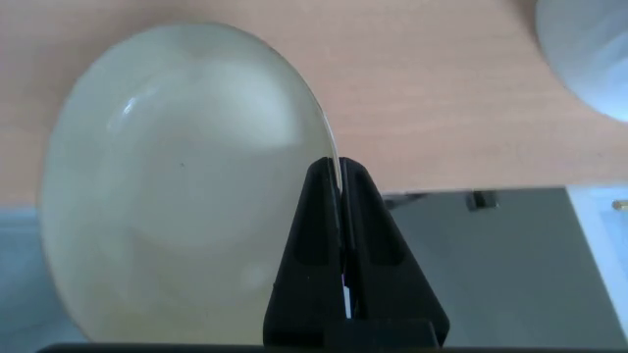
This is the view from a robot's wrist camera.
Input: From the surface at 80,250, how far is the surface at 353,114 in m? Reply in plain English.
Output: The surface at 80,250 and the surface at 353,114 sit about 0.181 meters from each other.
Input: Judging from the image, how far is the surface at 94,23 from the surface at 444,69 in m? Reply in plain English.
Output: The actual distance between the surface at 94,23 and the surface at 444,69 is close to 0.273 meters.
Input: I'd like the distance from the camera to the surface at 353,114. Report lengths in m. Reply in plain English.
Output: The surface at 353,114 sits 0.234 meters from the camera.
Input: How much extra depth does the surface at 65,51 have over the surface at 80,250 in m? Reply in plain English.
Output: The surface at 65,51 is more remote from the camera than the surface at 80,250 by 0.096 meters.
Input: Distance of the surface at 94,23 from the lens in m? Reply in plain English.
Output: The depth at the surface at 94,23 is 0.247 meters.
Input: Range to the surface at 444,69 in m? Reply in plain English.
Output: From the lens, the surface at 444,69 is about 0.243 meters away.
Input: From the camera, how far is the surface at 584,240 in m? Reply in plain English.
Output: As far as I can tell, the surface at 584,240 is 0.249 meters from the camera.
